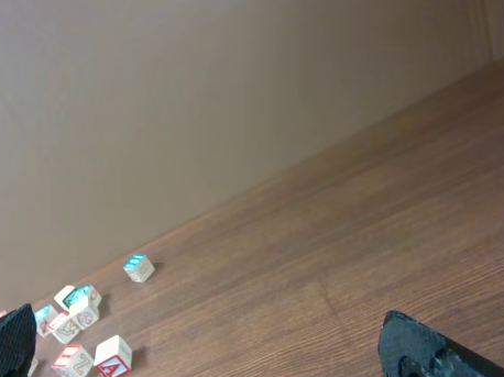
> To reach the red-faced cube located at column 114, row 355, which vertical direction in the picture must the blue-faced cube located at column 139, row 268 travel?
down
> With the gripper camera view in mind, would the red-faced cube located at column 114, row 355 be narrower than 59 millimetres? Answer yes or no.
yes
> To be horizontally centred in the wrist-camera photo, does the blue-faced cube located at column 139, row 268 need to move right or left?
right
